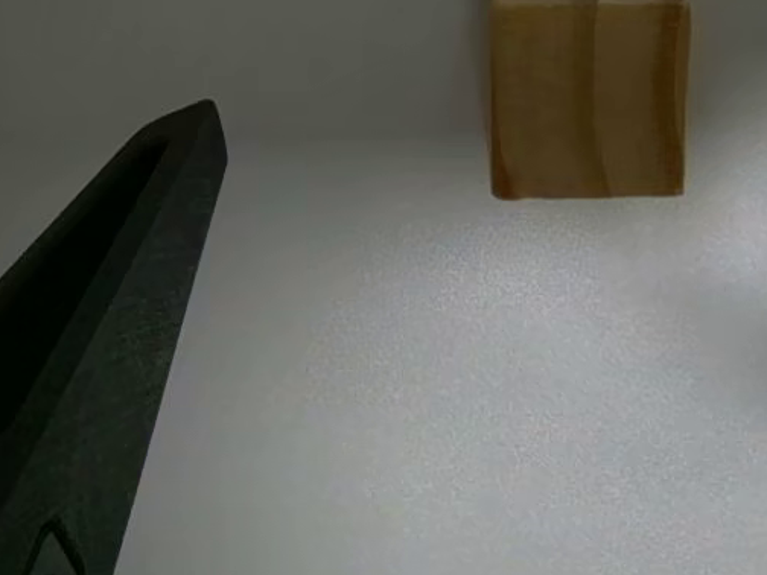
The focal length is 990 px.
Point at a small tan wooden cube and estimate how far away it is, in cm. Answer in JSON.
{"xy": [586, 34], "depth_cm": 12.2}
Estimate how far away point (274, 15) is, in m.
0.14
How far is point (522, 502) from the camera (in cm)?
17.3
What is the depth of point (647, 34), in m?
0.12
